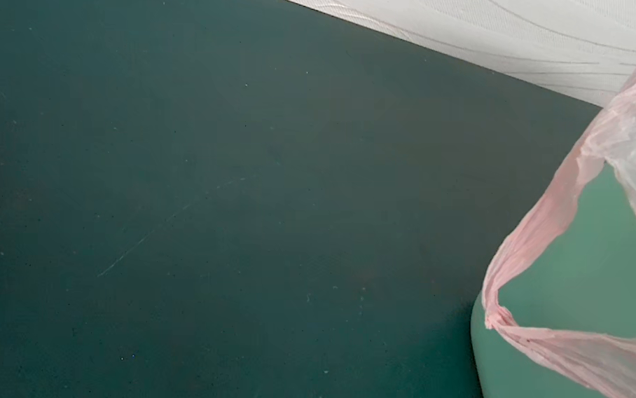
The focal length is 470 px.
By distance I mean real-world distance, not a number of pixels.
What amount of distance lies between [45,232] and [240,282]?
11.3 centimetres

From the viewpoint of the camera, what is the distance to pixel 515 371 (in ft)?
0.89

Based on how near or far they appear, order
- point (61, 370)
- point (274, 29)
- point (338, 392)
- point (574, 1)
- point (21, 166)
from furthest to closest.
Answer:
point (574, 1)
point (274, 29)
point (21, 166)
point (338, 392)
point (61, 370)

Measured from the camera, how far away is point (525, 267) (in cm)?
24.5

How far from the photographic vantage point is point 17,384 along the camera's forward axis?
246 mm

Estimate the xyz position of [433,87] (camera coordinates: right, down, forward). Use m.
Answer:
(0.123, -0.110, 0.482)

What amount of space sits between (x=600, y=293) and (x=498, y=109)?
0.33m

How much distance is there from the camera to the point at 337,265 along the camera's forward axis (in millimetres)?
334

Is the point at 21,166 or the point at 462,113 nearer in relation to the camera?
the point at 21,166

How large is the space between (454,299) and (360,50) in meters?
0.26

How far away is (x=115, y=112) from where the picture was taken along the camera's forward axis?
352 mm

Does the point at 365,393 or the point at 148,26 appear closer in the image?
the point at 365,393

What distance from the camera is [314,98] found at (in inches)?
16.60

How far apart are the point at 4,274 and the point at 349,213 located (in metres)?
0.21

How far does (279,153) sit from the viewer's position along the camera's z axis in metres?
0.38

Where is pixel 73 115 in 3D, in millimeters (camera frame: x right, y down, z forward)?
(-164, -54, 340)

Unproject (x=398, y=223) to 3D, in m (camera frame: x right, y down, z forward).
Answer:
(0.066, 0.018, 0.372)

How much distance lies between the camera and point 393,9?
507mm

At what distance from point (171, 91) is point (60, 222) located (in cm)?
12.9

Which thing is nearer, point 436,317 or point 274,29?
point 436,317

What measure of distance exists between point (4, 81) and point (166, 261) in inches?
6.51

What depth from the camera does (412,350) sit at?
315 millimetres

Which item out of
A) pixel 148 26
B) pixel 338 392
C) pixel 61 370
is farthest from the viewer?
pixel 148 26
